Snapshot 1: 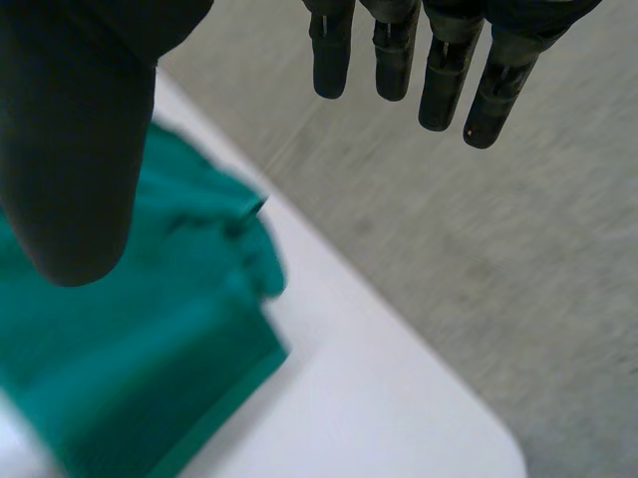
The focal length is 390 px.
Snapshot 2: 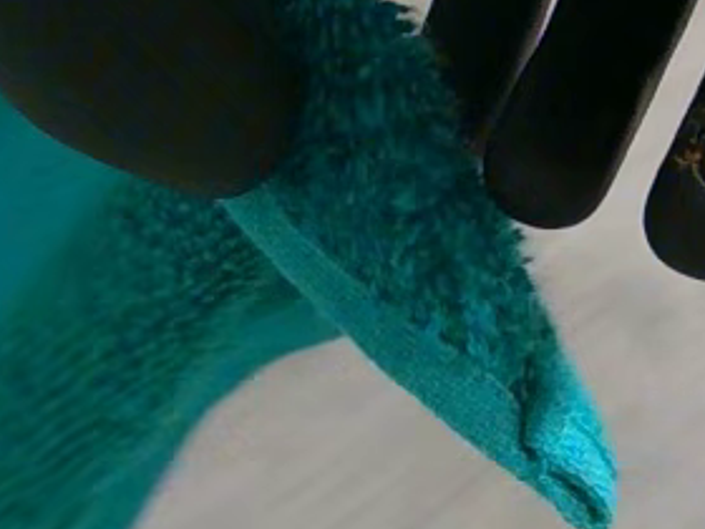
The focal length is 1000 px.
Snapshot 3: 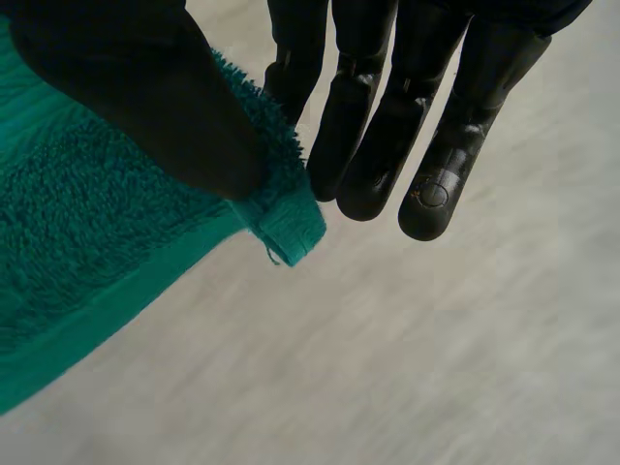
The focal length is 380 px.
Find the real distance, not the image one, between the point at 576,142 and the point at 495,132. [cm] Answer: approx 16.9 cm
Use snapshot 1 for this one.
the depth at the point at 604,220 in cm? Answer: I'd say 54.9 cm.
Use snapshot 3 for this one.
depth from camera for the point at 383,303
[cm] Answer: I'd say 58.7 cm.
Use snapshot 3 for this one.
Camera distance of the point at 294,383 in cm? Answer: Estimated at 55.1 cm.
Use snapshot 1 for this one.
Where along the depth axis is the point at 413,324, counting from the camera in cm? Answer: 68.9 cm.
